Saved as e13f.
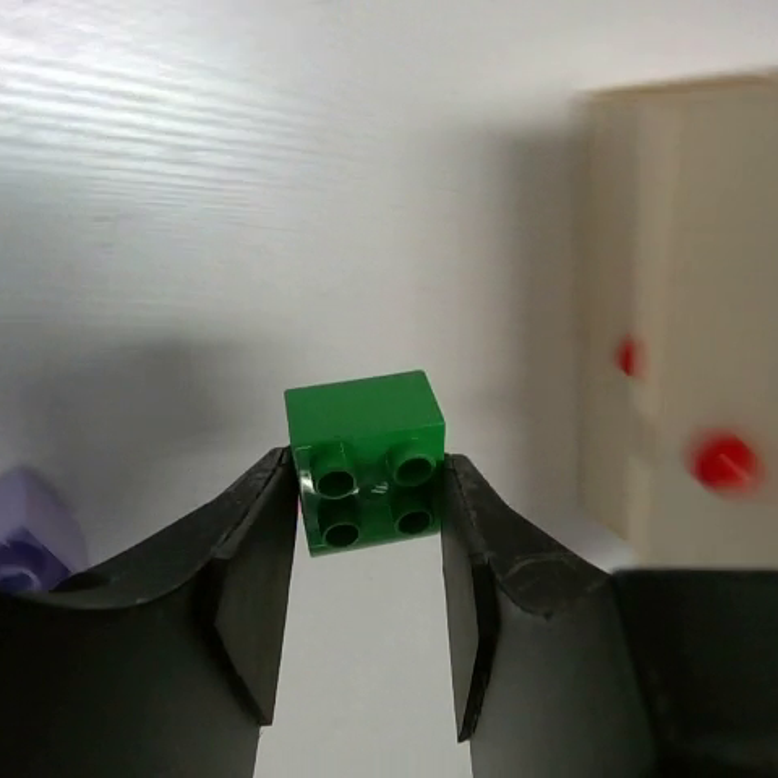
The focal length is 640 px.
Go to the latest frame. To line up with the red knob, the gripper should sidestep right.
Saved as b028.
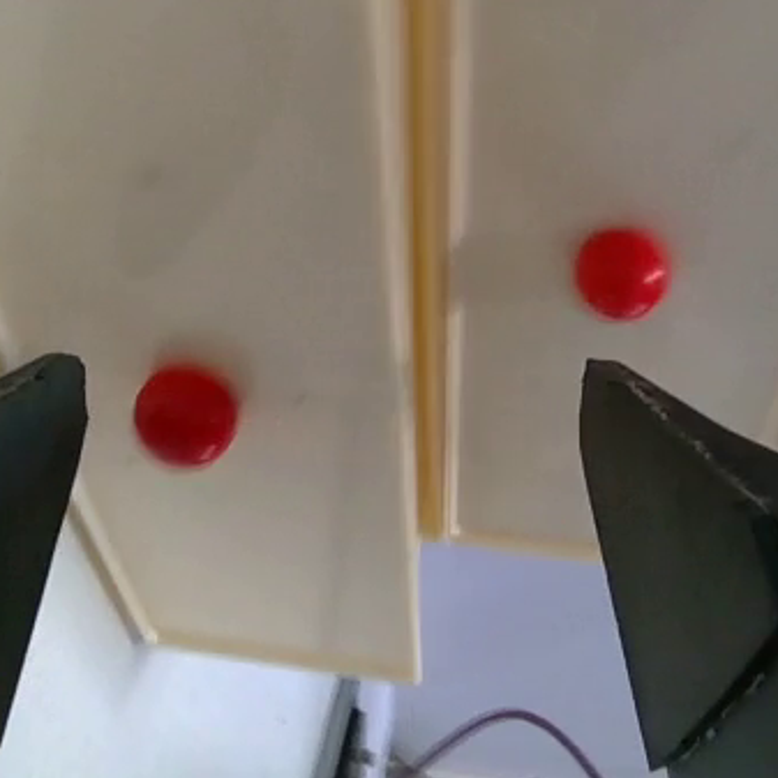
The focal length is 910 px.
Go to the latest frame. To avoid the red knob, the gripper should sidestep right.
